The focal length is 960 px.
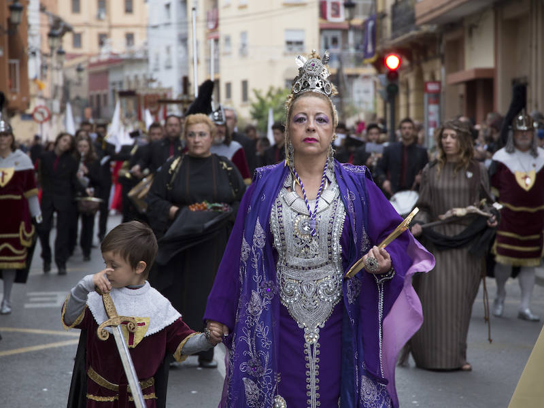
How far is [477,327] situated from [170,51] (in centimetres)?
6941

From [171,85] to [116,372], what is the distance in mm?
73483

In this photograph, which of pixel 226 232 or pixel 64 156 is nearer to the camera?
pixel 226 232

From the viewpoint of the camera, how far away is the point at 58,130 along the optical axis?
7929cm

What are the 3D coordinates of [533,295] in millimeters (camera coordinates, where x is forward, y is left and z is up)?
(11780, -3211, -1123)

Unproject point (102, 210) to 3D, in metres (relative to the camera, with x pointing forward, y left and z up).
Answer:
(17.32, 3.05, -0.12)

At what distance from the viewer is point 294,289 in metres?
4.33

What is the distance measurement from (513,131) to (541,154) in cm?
40

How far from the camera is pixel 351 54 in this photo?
226ft

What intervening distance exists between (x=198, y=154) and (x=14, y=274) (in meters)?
4.06

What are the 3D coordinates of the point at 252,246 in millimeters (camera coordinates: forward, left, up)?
(4384, 88, -194)

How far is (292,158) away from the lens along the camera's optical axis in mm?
4573

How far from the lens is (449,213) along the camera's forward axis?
786 cm

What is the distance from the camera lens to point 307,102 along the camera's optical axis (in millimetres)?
4475

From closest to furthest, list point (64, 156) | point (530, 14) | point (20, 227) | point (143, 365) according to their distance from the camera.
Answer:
1. point (143, 365)
2. point (20, 227)
3. point (64, 156)
4. point (530, 14)

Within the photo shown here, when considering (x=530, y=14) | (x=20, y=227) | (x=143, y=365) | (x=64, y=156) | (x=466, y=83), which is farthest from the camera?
(x=466, y=83)

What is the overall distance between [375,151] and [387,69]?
6.62 ft

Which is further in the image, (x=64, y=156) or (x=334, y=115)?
(x=64, y=156)

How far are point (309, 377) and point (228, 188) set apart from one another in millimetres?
3583

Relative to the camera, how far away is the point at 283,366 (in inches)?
172

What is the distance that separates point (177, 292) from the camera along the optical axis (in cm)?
776

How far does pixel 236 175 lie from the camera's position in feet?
25.7

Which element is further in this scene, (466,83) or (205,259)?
(466,83)
